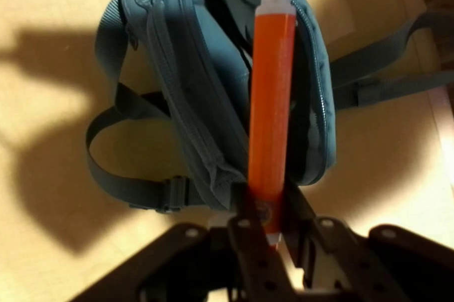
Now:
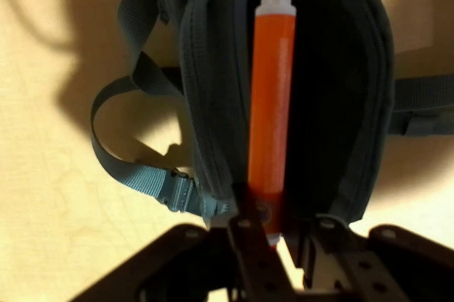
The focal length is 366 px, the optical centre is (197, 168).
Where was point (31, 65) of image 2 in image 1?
[26, 122]
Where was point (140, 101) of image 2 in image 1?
[127, 131]
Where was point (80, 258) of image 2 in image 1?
hidden
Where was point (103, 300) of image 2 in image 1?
on the gripper
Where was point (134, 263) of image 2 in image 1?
on the gripper
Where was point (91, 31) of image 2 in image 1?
[73, 81]
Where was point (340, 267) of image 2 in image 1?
on the gripper
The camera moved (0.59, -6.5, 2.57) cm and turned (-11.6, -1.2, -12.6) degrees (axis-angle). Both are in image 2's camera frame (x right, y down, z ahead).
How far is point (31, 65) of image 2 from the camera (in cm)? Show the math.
In image 1: (26, 122)
Lens distortion: small
Without the rotation = (26, 122) rotated by (11.6, 1.2, 12.6) degrees = (49, 7)
Parallax in y = 7 − 65 = -58 px
Pixels from centre = 7 − 168 = -161 px
Depth = (focal length × move down − pixels from centre × move ahead) / parallax = (366 × (-6.5) − (-161) × 2.57) / (-58) = (-2379 − (-413.77)) / (-58) = -1965.23 / (-58) = 33.9 cm
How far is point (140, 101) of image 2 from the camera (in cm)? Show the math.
In image 1: (127, 131)
Lens distortion: small
Without the rotation = (127, 131) rotated by (11.6, 1.2, 12.6) degrees = (150, 40)
Parallax in y = 40 − 101 = -61 px
Pixels from centre = 40 − 168 = -128 px
Depth = (focal length × move down − pixels from centre × move ahead) / parallax = (366 × (-6.5) − (-128) × 2.57) / (-61) = (-2379 − (-328.96)) / (-61) = -2050.04 / (-61) = 33.6 cm
